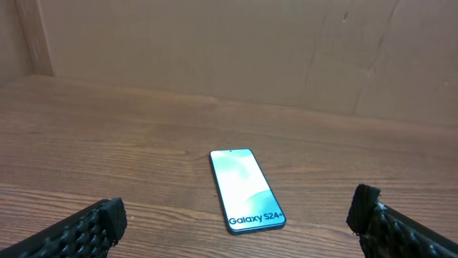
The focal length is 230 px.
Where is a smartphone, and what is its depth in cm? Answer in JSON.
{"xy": [252, 210], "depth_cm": 29.2}
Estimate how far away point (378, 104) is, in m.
0.61
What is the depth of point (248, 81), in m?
0.58
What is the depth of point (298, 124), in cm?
52.4
